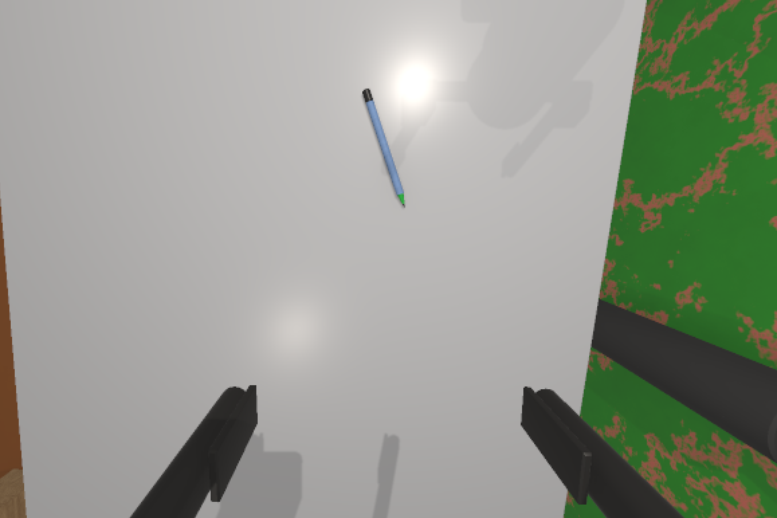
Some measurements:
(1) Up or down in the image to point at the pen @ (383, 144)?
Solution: up
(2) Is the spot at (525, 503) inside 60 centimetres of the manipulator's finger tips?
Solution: yes
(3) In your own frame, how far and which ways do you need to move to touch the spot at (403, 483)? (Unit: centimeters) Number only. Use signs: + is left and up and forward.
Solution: [-3.6, -23.7, 21.5]
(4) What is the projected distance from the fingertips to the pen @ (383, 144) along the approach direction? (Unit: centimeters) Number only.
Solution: 20.9
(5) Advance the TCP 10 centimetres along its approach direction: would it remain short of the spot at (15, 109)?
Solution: yes
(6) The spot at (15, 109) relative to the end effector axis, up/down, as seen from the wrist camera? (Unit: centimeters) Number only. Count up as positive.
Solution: 16.2
